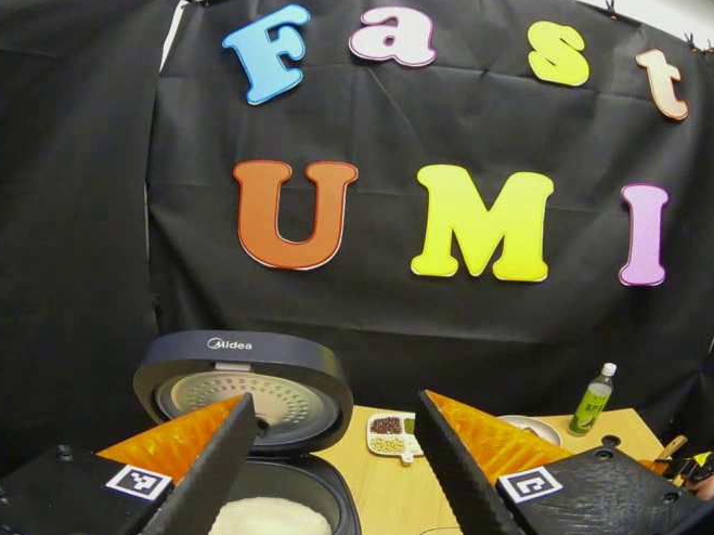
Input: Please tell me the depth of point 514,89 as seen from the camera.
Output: 677 millimeters
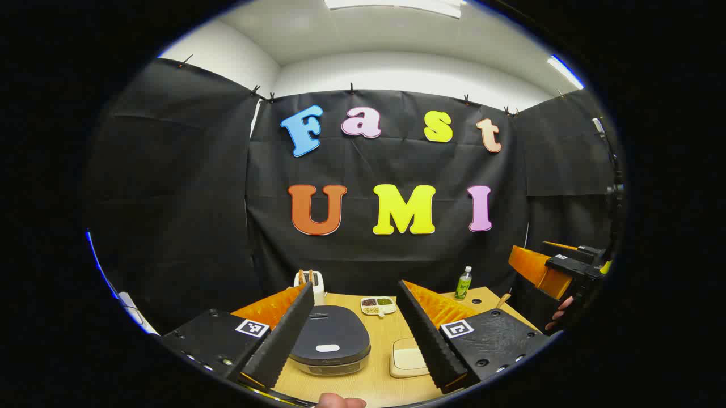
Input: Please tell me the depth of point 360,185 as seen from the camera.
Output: 929 millimeters
